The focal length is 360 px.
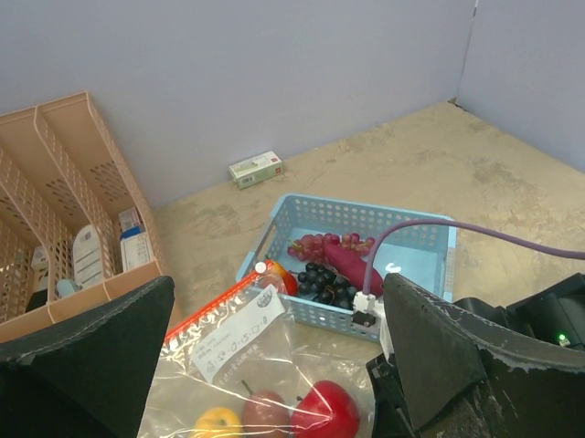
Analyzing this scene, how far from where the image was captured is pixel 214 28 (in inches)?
25.09

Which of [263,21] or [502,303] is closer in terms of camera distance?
[502,303]

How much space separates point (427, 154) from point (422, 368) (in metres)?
0.78

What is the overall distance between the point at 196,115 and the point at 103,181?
22.8 cm

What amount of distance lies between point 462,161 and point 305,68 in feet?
1.31

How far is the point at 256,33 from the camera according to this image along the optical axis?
67.2cm

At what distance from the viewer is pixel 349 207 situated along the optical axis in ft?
2.01

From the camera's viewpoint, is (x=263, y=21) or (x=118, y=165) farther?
(x=263, y=21)

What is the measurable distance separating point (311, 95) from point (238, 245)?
37.9 centimetres

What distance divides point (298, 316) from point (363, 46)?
1.986ft

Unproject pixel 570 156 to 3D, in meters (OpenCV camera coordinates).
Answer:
(0.590, -0.142, 0.757)

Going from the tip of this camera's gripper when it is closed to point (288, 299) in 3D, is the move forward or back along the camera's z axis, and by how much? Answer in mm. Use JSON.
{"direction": "forward", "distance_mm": 337}

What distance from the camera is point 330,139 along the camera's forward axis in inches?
35.18

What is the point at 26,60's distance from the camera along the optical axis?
553 millimetres

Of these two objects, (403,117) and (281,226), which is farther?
(403,117)

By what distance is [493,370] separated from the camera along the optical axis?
0.07m

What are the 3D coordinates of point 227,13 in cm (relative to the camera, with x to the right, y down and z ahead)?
(-12.6, -37.5, 63.2)

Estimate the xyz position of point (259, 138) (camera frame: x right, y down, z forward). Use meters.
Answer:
(-0.086, -0.191, 0.809)

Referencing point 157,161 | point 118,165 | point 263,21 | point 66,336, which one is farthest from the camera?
point 157,161

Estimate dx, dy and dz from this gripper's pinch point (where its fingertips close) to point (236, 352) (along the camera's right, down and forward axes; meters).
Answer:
(-0.068, 0.139, 0.295)

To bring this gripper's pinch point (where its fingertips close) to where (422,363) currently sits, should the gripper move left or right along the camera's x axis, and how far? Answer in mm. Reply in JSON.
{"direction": "right", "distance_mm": 45}

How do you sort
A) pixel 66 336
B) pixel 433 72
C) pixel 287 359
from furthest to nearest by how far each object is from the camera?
1. pixel 433 72
2. pixel 287 359
3. pixel 66 336

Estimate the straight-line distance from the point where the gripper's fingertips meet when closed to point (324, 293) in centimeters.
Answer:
40.5

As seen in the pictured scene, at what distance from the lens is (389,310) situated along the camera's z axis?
0.14 metres

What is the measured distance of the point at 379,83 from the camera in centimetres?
85.7

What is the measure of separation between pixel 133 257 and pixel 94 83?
31.1 centimetres

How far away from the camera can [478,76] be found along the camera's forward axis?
2.980ft
